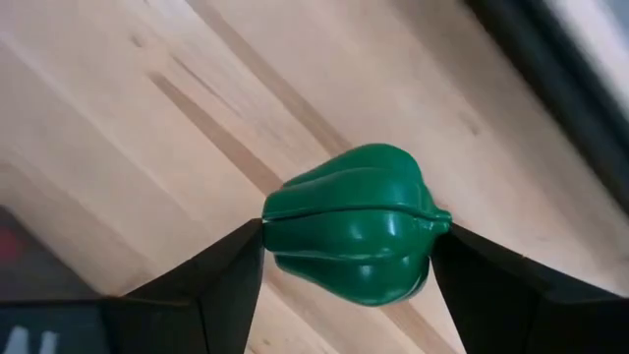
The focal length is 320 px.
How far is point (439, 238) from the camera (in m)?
0.095
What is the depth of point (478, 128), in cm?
16.4
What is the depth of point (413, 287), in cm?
9.3
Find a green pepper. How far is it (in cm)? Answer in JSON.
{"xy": [355, 220], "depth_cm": 8.6}
